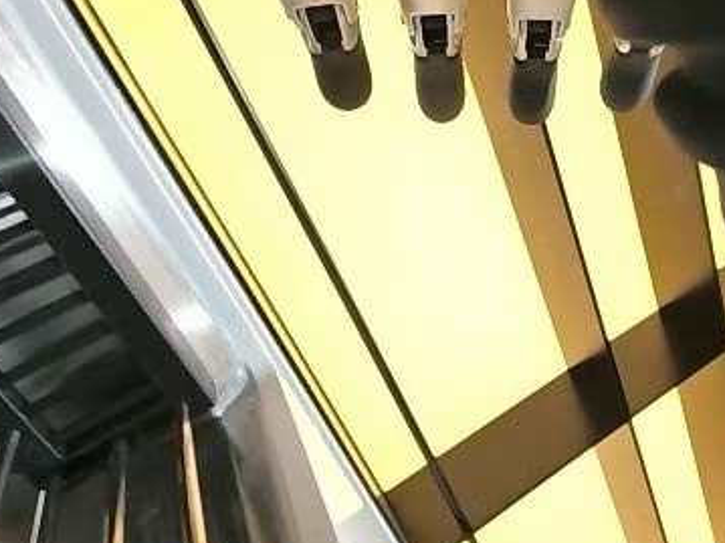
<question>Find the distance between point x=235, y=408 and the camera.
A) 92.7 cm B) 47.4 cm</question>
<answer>B)</answer>
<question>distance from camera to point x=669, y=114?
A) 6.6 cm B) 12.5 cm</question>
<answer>A)</answer>
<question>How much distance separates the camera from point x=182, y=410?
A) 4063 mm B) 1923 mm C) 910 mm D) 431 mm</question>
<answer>D)</answer>
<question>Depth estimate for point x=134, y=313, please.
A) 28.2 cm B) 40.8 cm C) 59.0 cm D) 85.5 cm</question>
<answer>B)</answer>
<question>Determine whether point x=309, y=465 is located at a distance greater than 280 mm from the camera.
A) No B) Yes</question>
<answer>B)</answer>
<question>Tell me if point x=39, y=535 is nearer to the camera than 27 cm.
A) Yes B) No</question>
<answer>B)</answer>
